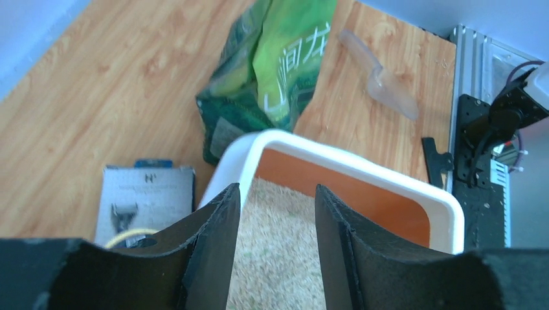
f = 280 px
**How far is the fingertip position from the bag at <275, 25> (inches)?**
Around 6.5 in

